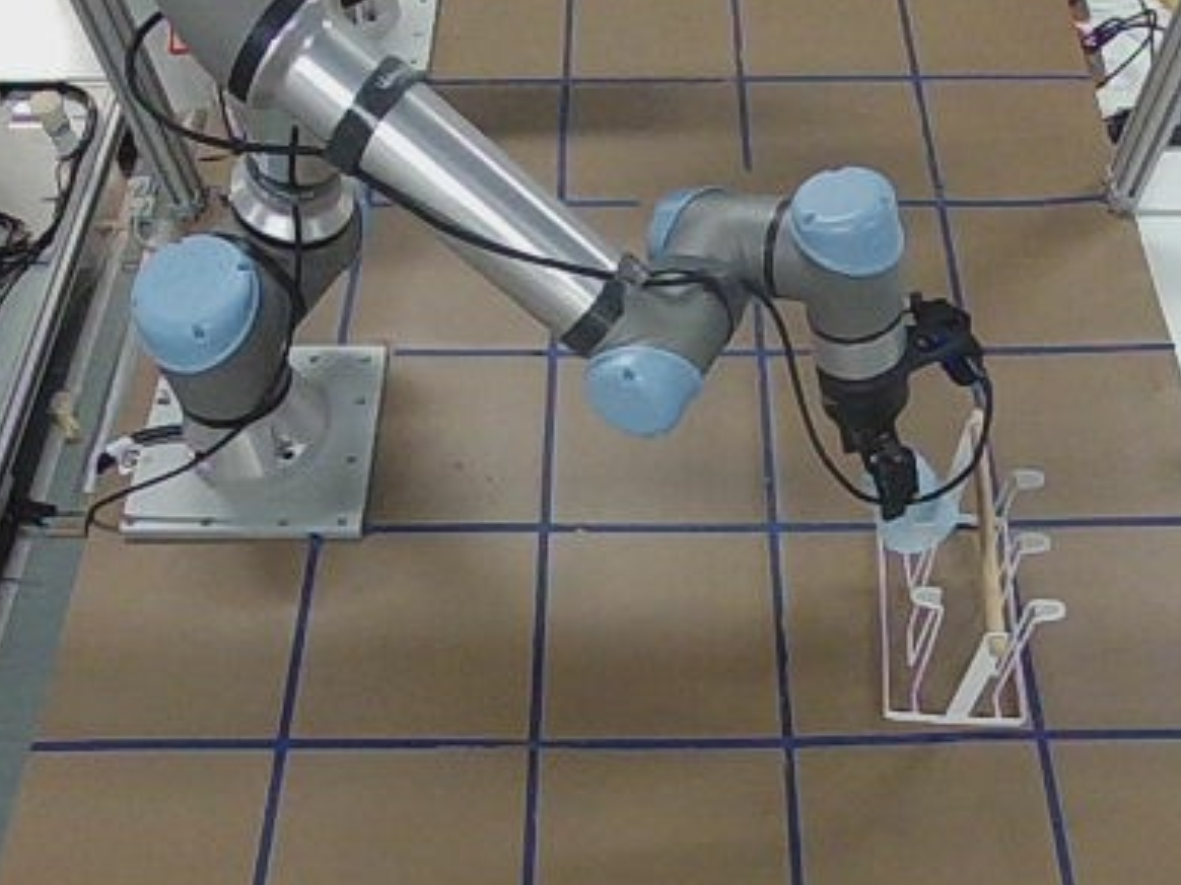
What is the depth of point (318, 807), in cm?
103.3
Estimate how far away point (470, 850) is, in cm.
101.3
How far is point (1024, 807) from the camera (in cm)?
102.7
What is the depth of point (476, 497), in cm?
119.8
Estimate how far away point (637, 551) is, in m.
1.163
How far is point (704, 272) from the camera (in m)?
0.810
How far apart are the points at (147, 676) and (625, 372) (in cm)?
62.1
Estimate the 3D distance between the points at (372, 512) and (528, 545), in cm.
17.1
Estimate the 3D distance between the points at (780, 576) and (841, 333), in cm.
34.7
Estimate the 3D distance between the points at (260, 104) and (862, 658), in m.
0.708
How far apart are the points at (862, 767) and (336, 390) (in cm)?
70.1
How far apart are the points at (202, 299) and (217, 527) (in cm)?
25.7
